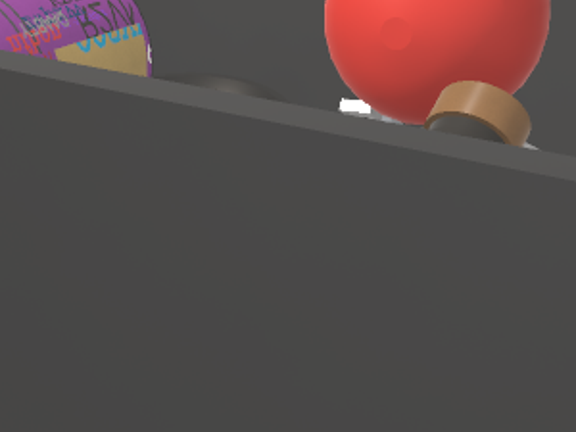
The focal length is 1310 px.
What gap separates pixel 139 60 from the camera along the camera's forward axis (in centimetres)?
44.4

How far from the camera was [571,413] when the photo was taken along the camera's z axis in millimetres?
248

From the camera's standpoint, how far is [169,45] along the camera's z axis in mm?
614

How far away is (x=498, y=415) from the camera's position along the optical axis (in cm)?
25.6
